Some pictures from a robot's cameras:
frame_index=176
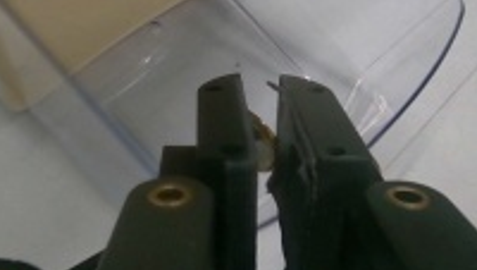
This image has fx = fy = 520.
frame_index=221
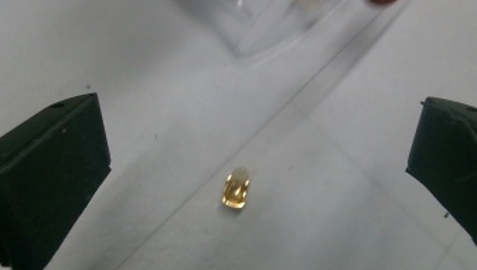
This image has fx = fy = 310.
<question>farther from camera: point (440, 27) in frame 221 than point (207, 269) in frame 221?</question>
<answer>yes</answer>
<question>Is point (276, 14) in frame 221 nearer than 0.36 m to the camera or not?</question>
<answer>yes</answer>
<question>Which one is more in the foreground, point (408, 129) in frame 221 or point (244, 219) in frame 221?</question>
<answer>point (244, 219) in frame 221</answer>
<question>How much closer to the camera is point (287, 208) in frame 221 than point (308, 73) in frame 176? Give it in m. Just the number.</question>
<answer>0.104</answer>
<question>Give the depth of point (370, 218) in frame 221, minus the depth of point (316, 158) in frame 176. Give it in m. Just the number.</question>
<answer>0.042</answer>
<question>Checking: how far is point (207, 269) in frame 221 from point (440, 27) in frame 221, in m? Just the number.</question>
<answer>0.167</answer>
